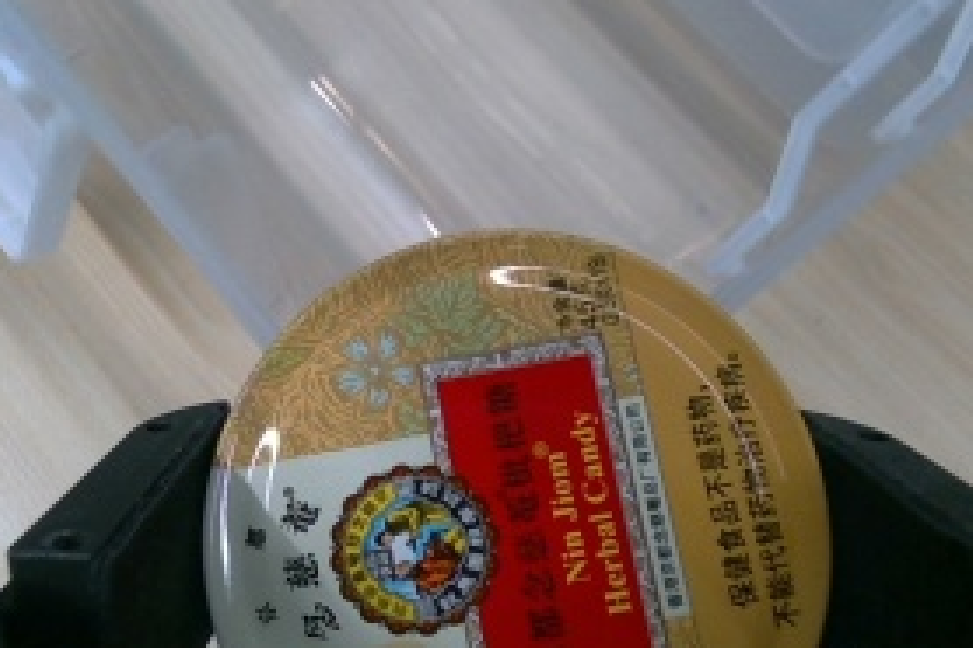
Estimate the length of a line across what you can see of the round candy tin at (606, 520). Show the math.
Actual size ≈ 6.5 cm
Edge pixels: (211, 520), (824, 520)
Apparent size = 824 - 211 = 613 px
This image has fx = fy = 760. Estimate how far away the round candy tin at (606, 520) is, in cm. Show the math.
Depth = focal length × actual size / apparent size = 760 × 6.5 / 613 = 8.1 cm
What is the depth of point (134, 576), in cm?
6.9
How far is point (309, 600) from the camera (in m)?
0.079
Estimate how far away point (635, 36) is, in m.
0.283
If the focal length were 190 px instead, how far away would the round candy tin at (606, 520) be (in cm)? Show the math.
Depth = focal length × actual size / apparent size = 190 × 6.5 / 613 = 2.0 cm
